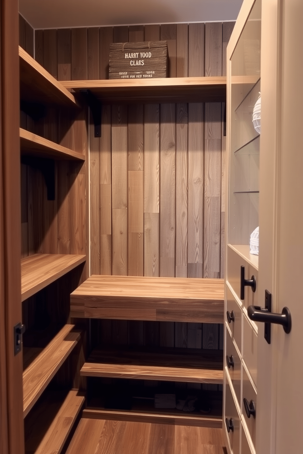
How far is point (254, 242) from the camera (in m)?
1.273
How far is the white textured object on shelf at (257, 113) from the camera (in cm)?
119.6
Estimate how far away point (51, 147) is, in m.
1.734
